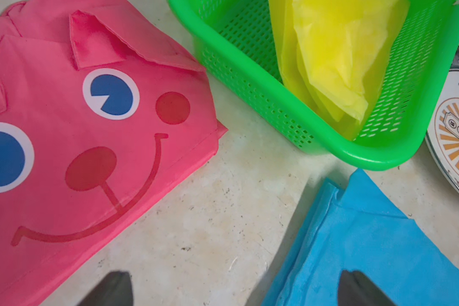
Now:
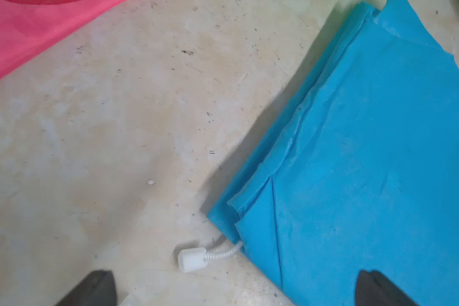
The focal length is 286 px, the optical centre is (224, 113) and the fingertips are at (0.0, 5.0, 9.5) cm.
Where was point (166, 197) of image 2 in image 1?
out of view
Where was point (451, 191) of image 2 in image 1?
out of view
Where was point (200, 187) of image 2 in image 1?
out of view
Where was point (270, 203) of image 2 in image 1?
out of view
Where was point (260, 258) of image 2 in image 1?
out of view
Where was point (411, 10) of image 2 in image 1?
[371, 182]
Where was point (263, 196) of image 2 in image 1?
out of view
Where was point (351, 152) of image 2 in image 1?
out of view
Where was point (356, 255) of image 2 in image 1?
out of view
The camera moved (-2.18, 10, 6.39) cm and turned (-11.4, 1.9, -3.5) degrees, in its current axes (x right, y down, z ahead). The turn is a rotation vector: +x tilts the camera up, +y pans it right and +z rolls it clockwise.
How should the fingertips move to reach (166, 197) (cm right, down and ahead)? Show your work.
Same point in image 1: out of view, so can't triangulate
Depth ≈ 18.5 cm
Right of the camera ≈ -3.8 cm
Down from the camera ≈ 5.1 cm
Offset = (right, down, depth) − fingertips = (-3.8, 5.1, 18.5) − (0.0, 5.0, 9.5) = (-3.8, 0.1, 9.0) cm
Between the fingers? no
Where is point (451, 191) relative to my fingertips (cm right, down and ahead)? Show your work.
Same point in image 1: out of view, so can't triangulate
Depth ≈ 23.4 cm
Right of the camera ≈ 18.6 cm
Down from the camera ≈ 5.9 cm
Offset = (right, down, depth) − fingertips = (18.6, 5.9, 23.4) − (0.0, 5.0, 9.5) = (18.6, 0.9, 13.9) cm
Between the fingers? no
